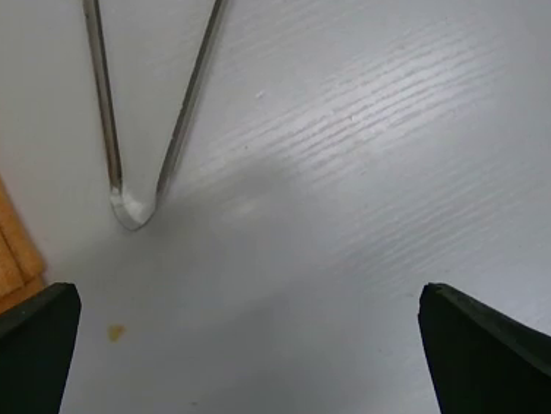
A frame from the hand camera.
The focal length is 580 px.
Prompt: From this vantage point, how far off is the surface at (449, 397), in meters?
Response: ~0.129 m.

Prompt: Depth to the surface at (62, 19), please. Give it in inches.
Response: ~10.7 in.

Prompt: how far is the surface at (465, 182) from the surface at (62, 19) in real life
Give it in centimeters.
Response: ~20.8 cm.

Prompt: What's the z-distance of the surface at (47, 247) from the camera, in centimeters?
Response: ~27.7 cm.

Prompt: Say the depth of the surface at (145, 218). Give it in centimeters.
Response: ~27.6 cm.

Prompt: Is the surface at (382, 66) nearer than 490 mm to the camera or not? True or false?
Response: True.

